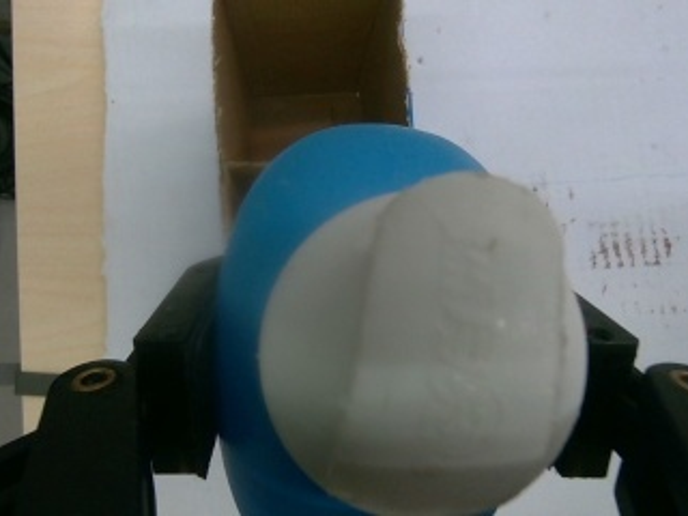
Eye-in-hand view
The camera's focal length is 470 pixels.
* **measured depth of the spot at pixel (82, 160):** 382 mm
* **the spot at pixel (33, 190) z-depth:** 380 mm
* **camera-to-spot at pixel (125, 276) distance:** 374 mm
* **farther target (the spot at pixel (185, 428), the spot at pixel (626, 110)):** The spot at pixel (626, 110)
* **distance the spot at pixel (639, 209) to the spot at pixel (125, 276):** 439 mm
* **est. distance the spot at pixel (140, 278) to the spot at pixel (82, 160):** 115 mm
